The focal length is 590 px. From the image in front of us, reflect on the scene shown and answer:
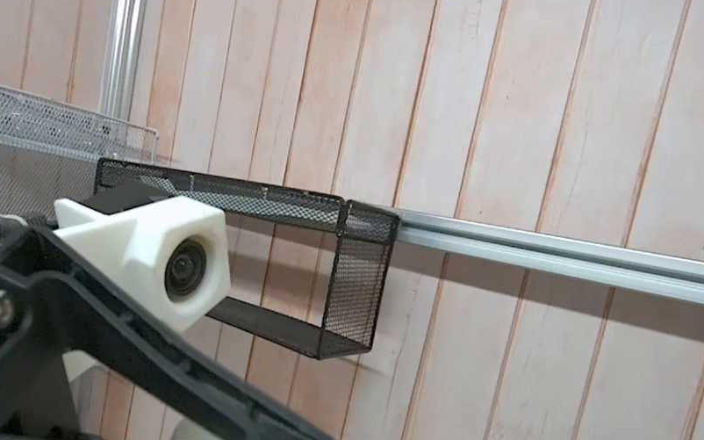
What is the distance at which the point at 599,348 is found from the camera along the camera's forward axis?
569 mm

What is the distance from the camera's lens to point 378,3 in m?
0.700

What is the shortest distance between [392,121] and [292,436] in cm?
59.6

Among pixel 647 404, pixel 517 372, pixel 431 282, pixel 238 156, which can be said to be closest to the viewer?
pixel 647 404

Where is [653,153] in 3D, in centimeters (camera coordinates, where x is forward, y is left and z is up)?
(57.3, -24.0, 4.8)

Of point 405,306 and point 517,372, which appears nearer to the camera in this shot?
point 517,372

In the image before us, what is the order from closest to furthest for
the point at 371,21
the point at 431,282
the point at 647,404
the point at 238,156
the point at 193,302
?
the point at 193,302 < the point at 647,404 < the point at 431,282 < the point at 371,21 < the point at 238,156

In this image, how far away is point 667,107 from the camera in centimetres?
57.5

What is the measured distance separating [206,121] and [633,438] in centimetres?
57.5

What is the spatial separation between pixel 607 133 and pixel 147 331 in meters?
0.551

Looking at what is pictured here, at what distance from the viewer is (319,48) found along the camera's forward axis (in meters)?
0.726

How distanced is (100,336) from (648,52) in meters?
0.576

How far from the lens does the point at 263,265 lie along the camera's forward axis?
28.58 inches

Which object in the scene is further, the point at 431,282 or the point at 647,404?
the point at 431,282

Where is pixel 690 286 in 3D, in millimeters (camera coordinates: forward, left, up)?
(520, -248, -52)

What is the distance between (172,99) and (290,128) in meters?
0.203

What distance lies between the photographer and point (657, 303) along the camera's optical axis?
0.556m

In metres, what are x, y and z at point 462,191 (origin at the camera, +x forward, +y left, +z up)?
(0.635, -0.099, 0.023)

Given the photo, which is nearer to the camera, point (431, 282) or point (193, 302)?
point (193, 302)

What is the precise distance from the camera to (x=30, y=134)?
0.593 metres

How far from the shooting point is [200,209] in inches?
7.37

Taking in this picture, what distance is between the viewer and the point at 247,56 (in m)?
0.766

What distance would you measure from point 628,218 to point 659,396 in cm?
14.2
